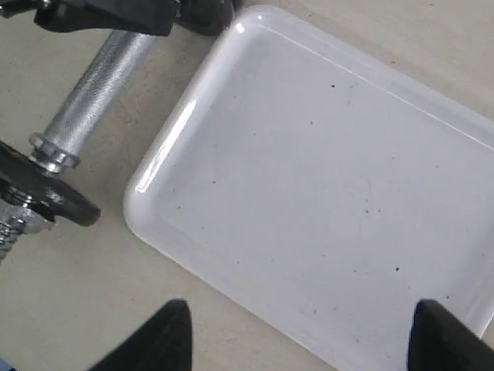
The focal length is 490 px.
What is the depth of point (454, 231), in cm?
33.8
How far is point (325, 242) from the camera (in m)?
0.346
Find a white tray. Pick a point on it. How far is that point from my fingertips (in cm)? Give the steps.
Where the fingertips would meet: at (303, 333), depth ≈ 12.0 cm
White tray: at (330, 192), depth ≈ 35.0 cm
Ahead = object depth - fingertip depth = 35.0 - 12.0 = 23.0 cm
Right of the fingertips ≈ 1.9 cm
Down from the fingertips ≈ -4.0 cm
Total distance = sqrt(ahead^2 + right^2 + down^2) = sqrt(23.0^2 + 1.9^2 + (-4.0)^2) = 23.4 cm
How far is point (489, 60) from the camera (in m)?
0.351
